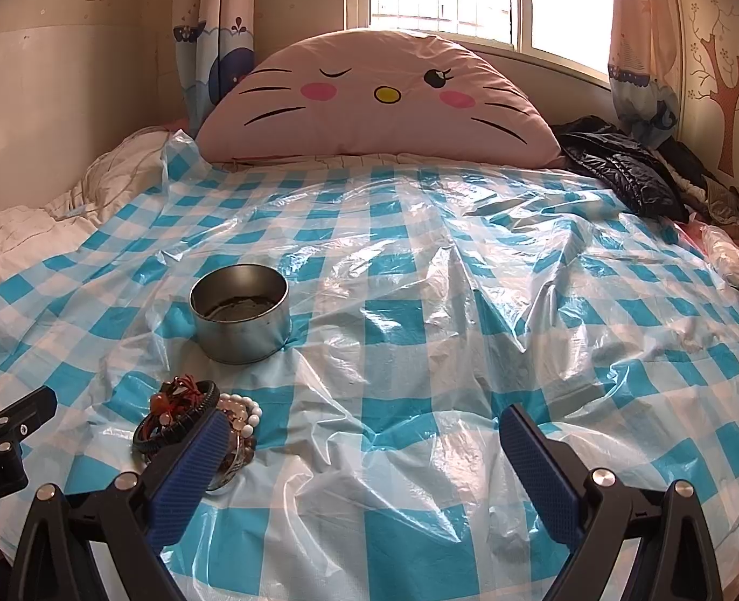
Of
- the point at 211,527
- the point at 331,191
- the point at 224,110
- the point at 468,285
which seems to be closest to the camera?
the point at 211,527

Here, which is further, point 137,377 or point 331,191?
point 331,191

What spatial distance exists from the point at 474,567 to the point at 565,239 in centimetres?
45.4

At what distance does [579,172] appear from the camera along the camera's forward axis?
2.531ft

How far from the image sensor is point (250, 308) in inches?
13.28

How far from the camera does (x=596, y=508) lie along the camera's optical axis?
2.10 inches

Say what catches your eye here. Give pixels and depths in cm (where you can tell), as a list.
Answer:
- large pink cat-face pillow [378,104]: 80.5 cm
- black jacket [621,170]: 67.9 cm
- tin [239,319]
- bracelets [190,414]

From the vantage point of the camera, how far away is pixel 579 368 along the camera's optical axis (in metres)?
0.25

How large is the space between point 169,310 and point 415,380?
27.5cm

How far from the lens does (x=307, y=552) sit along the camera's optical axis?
0.13m

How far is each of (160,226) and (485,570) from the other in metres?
0.70

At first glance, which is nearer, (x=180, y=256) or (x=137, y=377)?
(x=137, y=377)

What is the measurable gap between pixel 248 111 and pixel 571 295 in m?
0.91

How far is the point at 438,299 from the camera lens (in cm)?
33.0

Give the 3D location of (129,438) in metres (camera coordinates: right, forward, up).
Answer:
(-0.178, 0.181, -0.099)

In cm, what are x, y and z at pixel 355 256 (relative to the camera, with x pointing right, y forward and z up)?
(-1.8, 42.5, 5.7)

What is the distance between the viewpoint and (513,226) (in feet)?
1.81

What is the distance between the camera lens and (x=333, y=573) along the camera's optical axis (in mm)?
124
